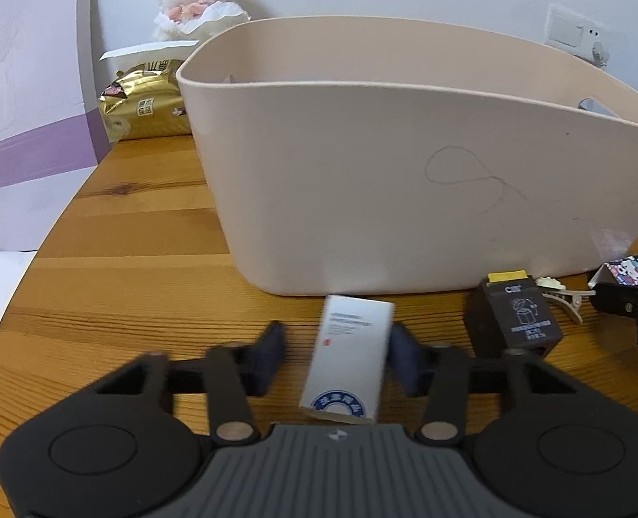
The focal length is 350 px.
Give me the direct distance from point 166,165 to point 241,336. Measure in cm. Roughly 20.4 centimeters.
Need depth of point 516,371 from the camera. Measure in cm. Roughly 7.9 centimeters.
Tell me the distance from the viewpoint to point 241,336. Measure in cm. Roughly 17.0 centimeters.
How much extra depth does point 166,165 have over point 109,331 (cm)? Roughly 12.4 centimeters.
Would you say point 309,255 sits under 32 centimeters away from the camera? Yep.
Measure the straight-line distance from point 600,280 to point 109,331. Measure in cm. Roughly 28.5 centimeters.
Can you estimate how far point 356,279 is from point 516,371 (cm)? Roughly 9.1 centimeters.
